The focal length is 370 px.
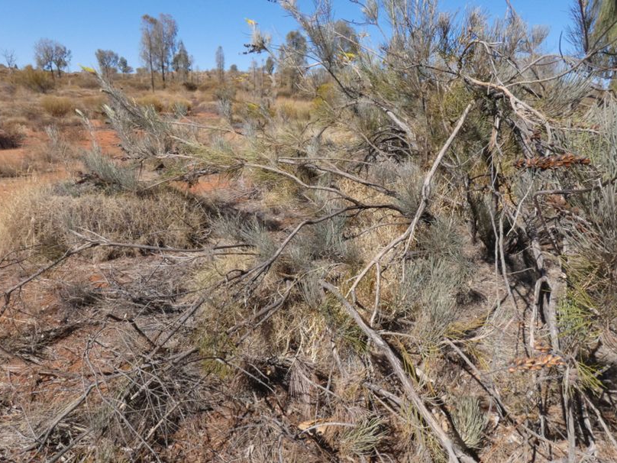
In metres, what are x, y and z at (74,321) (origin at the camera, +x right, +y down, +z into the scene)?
(-1.77, 0.68, 2.80)

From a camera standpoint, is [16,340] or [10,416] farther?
[16,340]

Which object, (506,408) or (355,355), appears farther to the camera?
(355,355)

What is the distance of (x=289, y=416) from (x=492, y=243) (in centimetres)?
190

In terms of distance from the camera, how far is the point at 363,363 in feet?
7.12

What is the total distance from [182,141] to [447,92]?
6.83 feet

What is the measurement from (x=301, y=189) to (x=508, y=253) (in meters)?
1.87

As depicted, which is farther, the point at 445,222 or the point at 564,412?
the point at 445,222

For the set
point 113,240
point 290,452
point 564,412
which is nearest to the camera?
point 564,412

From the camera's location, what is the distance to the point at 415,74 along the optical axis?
3.00m

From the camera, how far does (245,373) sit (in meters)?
2.26

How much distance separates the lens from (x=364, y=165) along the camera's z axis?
422cm

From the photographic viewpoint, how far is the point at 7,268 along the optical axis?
3501 millimetres

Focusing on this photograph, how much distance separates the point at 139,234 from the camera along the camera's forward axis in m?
4.18

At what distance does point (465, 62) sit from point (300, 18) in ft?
5.10

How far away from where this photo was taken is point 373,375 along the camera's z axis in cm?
209

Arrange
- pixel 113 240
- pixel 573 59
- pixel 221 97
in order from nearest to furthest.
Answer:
pixel 573 59 < pixel 113 240 < pixel 221 97

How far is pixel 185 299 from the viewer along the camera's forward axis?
295 centimetres

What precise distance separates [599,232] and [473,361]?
124 centimetres

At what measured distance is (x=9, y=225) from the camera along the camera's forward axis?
383 cm

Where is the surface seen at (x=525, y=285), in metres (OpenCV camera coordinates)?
(1.48, 0.37, 2.47)

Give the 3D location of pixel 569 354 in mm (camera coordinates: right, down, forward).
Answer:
(931, 440, 1294)

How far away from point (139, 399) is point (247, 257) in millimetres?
1324
